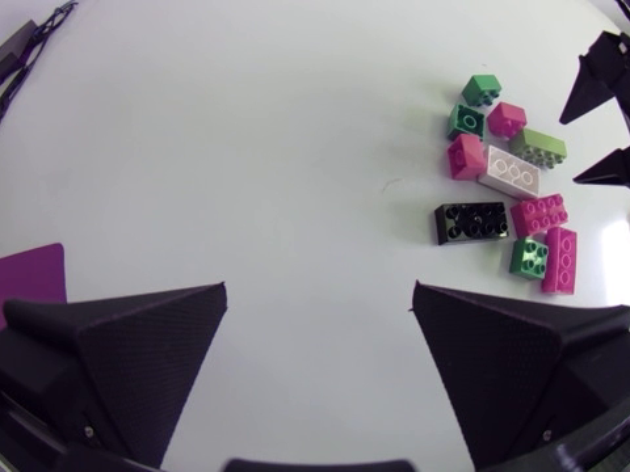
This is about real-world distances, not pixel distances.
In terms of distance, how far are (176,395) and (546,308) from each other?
0.104 meters

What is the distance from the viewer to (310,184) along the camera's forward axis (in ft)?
0.812

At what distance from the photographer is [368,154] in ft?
0.826

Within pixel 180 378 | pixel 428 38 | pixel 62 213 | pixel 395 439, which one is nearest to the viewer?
pixel 180 378

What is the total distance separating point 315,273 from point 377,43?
25.5 cm

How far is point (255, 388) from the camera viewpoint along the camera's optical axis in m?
0.218

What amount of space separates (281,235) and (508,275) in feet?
0.679

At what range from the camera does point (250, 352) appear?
22.3 centimetres

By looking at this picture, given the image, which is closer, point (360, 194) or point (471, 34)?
point (360, 194)

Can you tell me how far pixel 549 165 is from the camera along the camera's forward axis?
0.792 ft

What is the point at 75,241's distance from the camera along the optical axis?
24.3cm

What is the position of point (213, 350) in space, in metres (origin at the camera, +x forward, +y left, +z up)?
(0.224, 0.083, -0.096)

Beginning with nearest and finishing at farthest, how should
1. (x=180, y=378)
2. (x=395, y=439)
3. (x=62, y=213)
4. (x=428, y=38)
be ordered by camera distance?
(x=180, y=378)
(x=395, y=439)
(x=62, y=213)
(x=428, y=38)

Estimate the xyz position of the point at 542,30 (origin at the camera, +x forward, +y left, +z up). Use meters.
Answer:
(0.294, -0.382, 0.331)

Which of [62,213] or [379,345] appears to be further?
[62,213]

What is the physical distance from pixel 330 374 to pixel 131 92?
36.3 cm

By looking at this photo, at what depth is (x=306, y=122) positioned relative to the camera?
258 mm

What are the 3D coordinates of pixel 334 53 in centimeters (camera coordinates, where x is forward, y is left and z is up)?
(27.5, -2.0, 19.4)

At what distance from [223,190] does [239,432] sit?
0.212 meters

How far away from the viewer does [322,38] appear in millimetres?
279

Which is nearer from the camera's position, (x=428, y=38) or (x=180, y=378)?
(x=180, y=378)

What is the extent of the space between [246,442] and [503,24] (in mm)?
599

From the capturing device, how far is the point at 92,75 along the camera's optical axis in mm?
286
